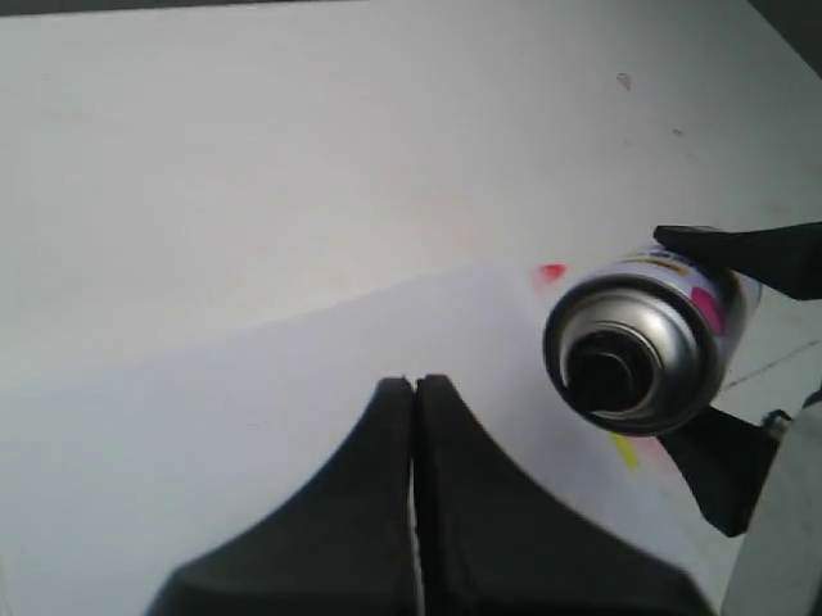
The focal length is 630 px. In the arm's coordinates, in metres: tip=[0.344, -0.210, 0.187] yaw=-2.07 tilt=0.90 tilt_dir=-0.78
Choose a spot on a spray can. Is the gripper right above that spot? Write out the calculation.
Spray can: at (637, 345)
Going straight down, the gripper lands at: (263, 551)
Gap right in the image ≈ 0.100 m
Gap up in the image ≈ 0.056 m
Image right, in the arm's axes = (cos(yaw), sin(yaw)) = (cos(-2.07), sin(-2.07)) = (-0.479, -0.878)
Image up, in the arm's axes = (-sin(yaw), cos(yaw)) = (0.878, -0.479)
Move = gap right × image right + gap up × image up = 0.100 × (-0.479, -0.878) + 0.056 × (0.878, -0.479) = (0.001, -0.115) m
Target = tip + move = (0.344, -0.210) + (0.001, -0.115) = (0.345, -0.325) m
Distance to move = √(0.001² + (-0.115)²) = 0.115 m
Lined up (within 0.02 m)? 0.115 ≥ 0.02, so no
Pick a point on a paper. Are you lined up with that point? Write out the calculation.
Paper: at (257, 424)
Going straight down, the gripper lands at: (263, 551)
Gap right in the image ≈ -0.009 m
Gap up in the image ≈ 0.061 m
Image right, in the arm's axes = (cos(yaw), sin(yaw)) = (cos(-2.07), sin(-2.07)) = (-0.479, -0.878)
Image up, in the arm's axes = (-sin(yaw), cos(yaw)) = (0.878, -0.479)
Move = gap right × image right + gap up × image up = -0.009 × (-0.479, -0.878) + 0.061 × (0.878, -0.479) = (0.058, -0.021) m
Target = tip + move = (0.344, -0.210) + (0.058, -0.021) = (0.402, -0.231) m
Distance to move = √(0.058² + (-0.021)²) = 0.062 m
Lined up (within 0.02 m)? 0.062 ≥ 0.02, so no
